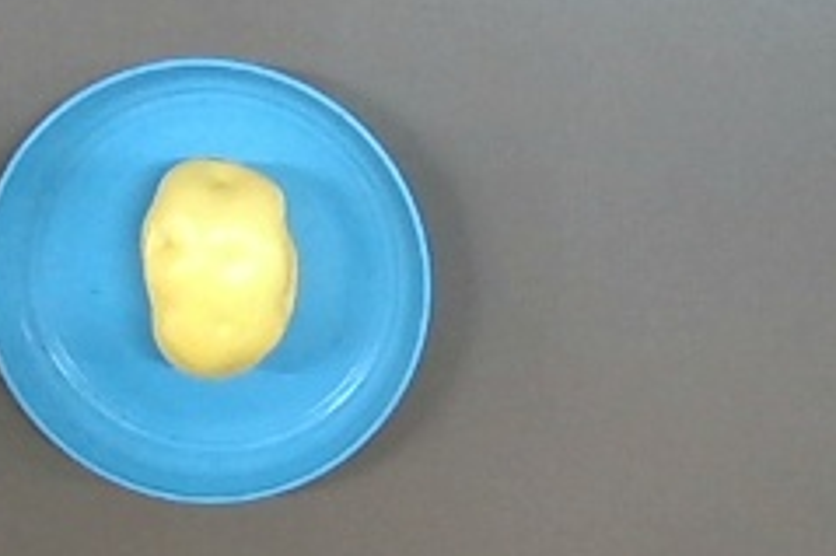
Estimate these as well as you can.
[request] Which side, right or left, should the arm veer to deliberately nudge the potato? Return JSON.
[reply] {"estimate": "left"}
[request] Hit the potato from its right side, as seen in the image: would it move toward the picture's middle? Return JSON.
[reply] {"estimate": "no"}
